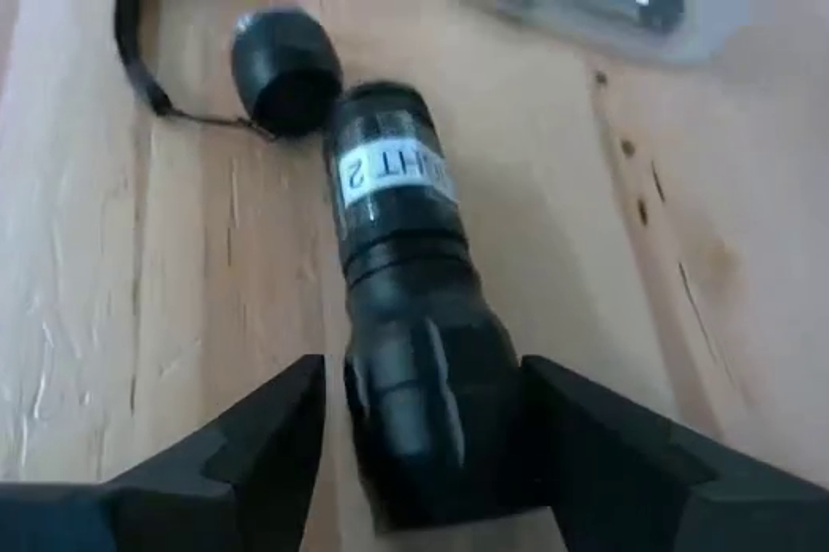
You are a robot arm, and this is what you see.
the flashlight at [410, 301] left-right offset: left: 0.3 cm
